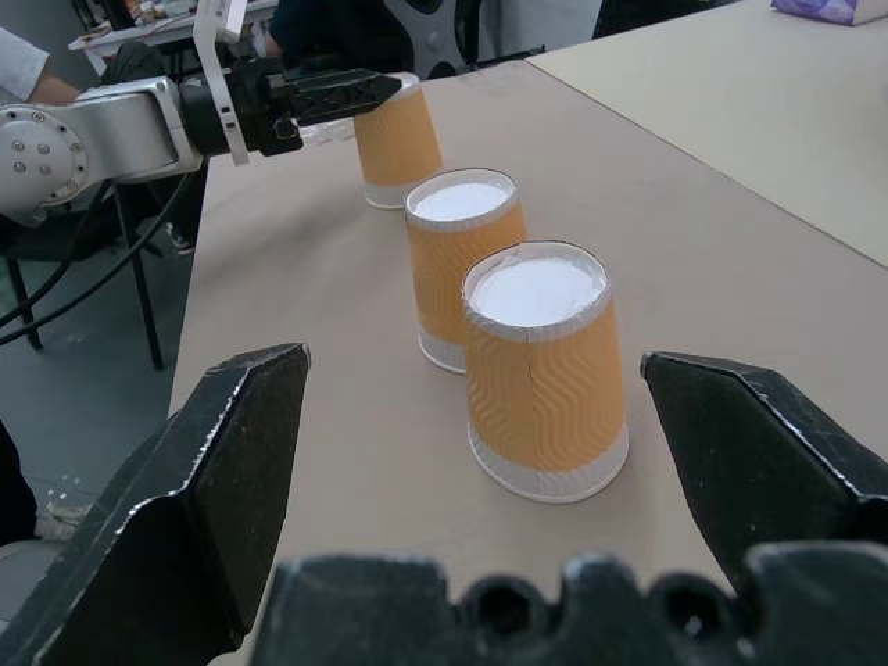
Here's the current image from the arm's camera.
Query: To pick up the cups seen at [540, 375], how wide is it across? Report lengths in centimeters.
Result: 5.7 cm.
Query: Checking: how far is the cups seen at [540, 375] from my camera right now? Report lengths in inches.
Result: 7.3 in.
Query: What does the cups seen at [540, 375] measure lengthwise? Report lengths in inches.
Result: 4.1 in.
